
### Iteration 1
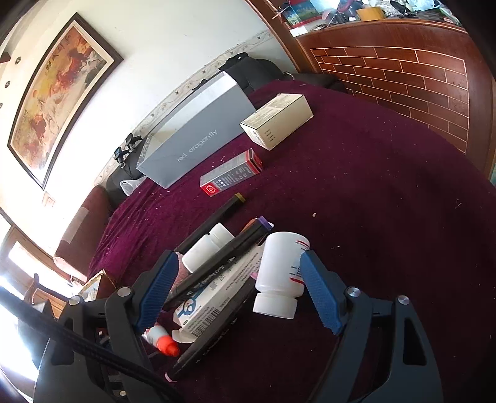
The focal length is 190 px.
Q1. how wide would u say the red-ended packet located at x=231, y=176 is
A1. About 1.4 in across.


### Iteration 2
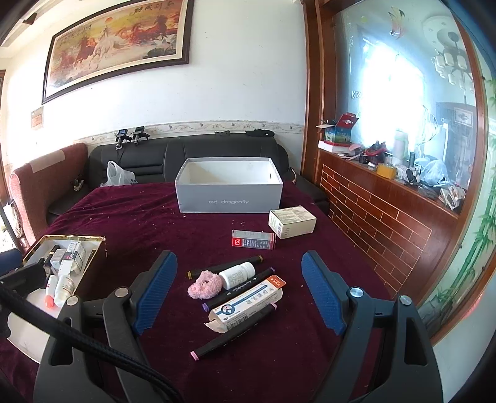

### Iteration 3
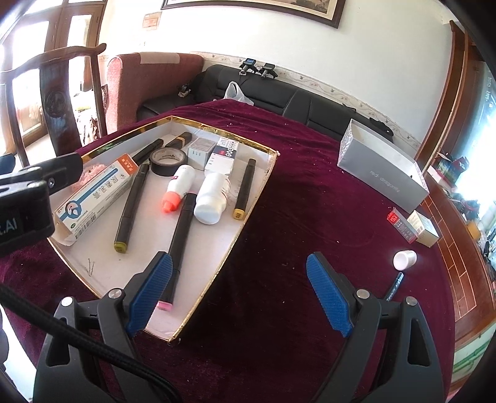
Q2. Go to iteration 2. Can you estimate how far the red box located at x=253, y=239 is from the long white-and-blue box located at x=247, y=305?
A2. Roughly 6.5 in in a straight line.

